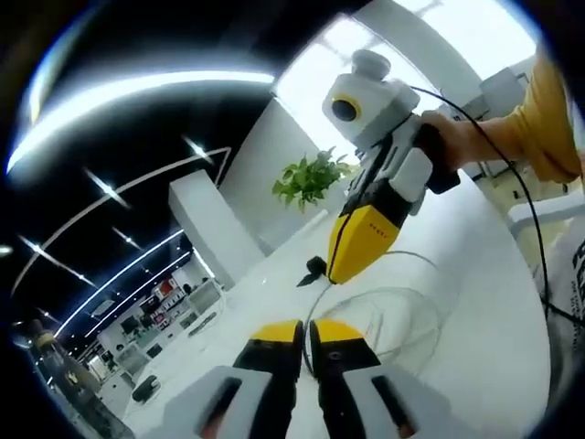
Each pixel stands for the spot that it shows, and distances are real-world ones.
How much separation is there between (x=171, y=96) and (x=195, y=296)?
230.9 cm

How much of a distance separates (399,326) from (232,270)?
2724mm

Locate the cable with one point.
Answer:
[393,315]

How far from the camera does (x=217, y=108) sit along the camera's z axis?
2088 millimetres

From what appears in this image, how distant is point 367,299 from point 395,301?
34mm

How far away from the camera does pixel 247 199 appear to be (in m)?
3.44

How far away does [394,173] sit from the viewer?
10.8cm

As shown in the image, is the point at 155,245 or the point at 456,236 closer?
the point at 456,236

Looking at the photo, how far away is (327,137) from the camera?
2.25m

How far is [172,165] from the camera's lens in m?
2.36

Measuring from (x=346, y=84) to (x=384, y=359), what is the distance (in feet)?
0.68

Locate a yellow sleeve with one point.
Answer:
[544,110]

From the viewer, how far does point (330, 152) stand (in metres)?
0.93

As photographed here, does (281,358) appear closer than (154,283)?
Yes

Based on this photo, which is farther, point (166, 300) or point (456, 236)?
point (166, 300)

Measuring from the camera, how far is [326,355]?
7.1 centimetres

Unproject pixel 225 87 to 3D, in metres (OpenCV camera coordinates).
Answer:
(-0.990, -1.848, 1.831)

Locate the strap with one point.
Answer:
(313, 271)

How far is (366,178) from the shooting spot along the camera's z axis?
5.69 inches

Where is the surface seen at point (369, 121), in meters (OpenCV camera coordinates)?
(0.057, -0.092, 0.137)
